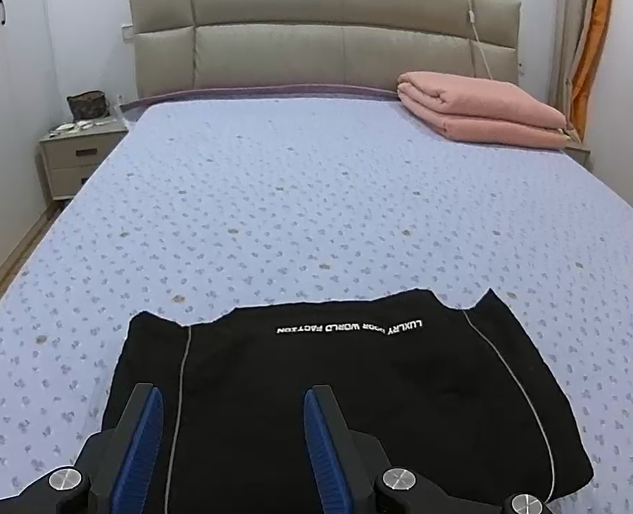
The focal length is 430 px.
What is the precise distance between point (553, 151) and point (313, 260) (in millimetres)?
1333

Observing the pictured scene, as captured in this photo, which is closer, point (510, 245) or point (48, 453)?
point (48, 453)

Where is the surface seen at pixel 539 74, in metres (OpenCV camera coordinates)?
(1.324, -1.038, 2.124)

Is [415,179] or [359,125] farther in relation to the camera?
[359,125]

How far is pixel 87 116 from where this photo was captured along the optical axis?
1.91 m

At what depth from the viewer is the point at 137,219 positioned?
34.95 inches

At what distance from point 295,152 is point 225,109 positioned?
557 millimetres

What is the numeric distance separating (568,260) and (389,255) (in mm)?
445

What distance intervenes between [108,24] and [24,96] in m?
0.58

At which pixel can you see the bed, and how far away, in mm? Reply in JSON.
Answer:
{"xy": [317, 196], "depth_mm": 1017}

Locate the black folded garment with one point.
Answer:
[345, 408]

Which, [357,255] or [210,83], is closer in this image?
[357,255]

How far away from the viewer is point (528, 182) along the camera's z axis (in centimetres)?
124.1

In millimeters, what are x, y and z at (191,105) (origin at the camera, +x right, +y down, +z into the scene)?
(-500, -643, 1694)

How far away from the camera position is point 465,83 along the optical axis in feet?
5.37

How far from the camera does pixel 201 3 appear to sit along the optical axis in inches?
65.89

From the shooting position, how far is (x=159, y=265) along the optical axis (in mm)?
756

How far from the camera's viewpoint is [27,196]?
67.06 inches

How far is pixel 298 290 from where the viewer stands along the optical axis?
72.3cm
